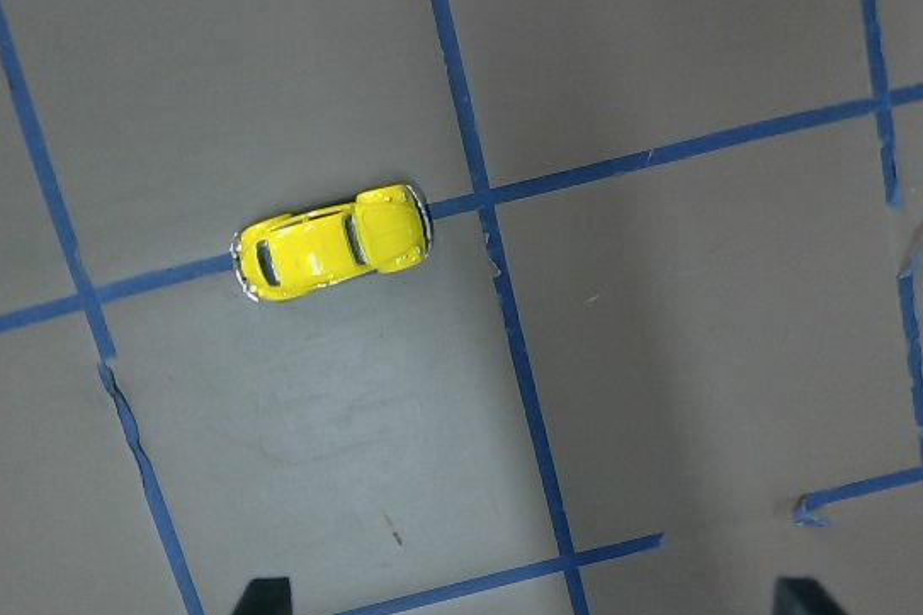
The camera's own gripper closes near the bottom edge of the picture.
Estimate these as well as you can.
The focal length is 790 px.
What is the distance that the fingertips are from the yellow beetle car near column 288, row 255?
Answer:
approximately 0.30 m
